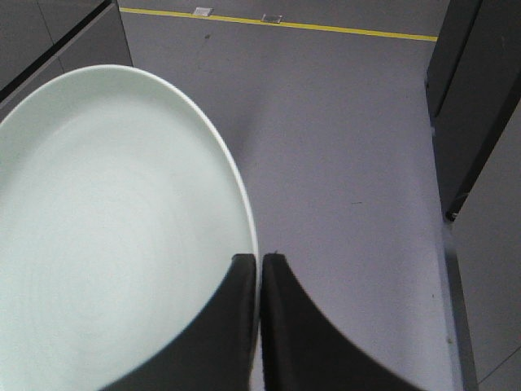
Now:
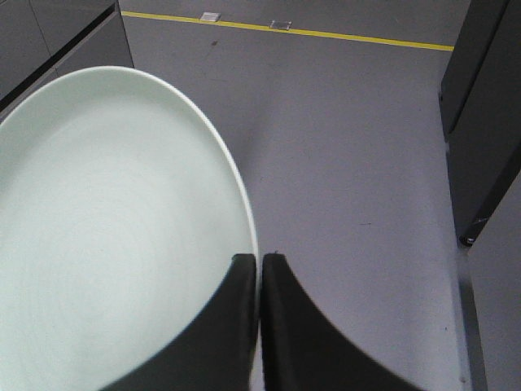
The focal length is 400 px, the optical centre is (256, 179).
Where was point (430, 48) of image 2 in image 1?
[416, 38]
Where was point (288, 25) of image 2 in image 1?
[279, 19]
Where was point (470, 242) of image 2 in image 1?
[454, 216]
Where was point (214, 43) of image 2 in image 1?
[207, 37]
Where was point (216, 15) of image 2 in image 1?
[208, 9]
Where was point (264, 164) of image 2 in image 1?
[259, 150]
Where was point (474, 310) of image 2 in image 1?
[459, 279]
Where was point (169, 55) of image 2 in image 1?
[164, 49]
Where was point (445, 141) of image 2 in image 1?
[431, 125]
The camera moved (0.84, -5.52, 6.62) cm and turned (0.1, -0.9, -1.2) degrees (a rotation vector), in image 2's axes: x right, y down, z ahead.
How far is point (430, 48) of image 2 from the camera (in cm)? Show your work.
In image 1: (416, 38)
Lens distortion: small
With the camera's turn undone = (416, 38) rotated by (-0.1, 0.9, 1.2) degrees = (426, 41)
Parallax in y = 41 − 48 = -7 px, too small to triangulate
Estimated depth ≈ 219.3 cm
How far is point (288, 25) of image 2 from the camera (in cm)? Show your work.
In image 1: (279, 19)
Lens distortion: small
With the camera's turn undone = (279, 19) rotated by (-0.1, 0.9, 1.2) degrees = (289, 20)
Parallax in y = 20 − 25 = -5 px, too small to triangulate
Estimated depth ≈ 240.8 cm
